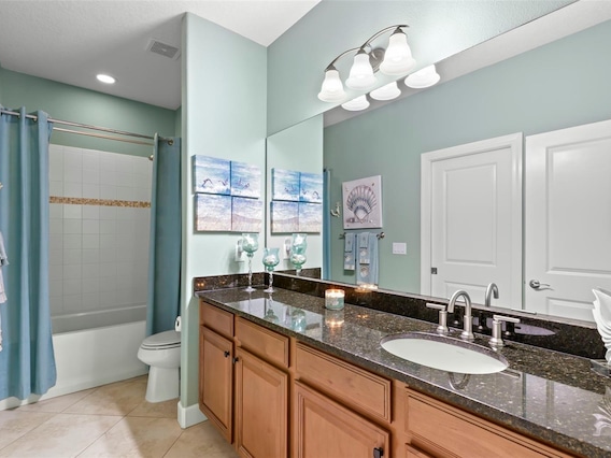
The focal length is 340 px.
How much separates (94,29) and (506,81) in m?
2.66

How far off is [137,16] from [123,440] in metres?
2.68

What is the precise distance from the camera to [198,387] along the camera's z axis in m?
2.28

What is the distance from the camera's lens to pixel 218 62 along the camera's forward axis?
239 centimetres

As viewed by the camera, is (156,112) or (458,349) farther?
(156,112)

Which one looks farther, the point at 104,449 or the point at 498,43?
the point at 104,449

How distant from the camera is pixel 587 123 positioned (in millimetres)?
1026

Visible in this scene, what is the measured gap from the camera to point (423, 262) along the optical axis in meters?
1.52

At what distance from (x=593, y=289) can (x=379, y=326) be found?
728 millimetres

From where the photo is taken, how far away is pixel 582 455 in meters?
0.60

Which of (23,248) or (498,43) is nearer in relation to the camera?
(498,43)

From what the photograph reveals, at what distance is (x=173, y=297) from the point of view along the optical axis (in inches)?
117

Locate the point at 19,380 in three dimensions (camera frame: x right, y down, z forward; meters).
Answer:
(-1.99, 1.06, 2.43)

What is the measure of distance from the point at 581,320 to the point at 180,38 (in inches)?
114

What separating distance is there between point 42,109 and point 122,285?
6.02 ft

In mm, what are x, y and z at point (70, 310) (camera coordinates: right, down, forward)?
(-2286, 793, 3379)

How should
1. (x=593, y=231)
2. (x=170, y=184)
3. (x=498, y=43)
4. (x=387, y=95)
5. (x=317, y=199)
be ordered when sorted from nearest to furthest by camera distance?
(x=593, y=231)
(x=498, y=43)
(x=387, y=95)
(x=317, y=199)
(x=170, y=184)

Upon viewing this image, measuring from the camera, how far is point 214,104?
2363 mm

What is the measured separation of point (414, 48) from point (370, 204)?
77 centimetres

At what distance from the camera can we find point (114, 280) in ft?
11.9

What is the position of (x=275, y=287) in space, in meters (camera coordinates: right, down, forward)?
(-0.21, 0.42, 2.43)

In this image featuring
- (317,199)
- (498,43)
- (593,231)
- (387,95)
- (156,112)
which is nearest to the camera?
(593,231)

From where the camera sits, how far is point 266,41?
2567mm
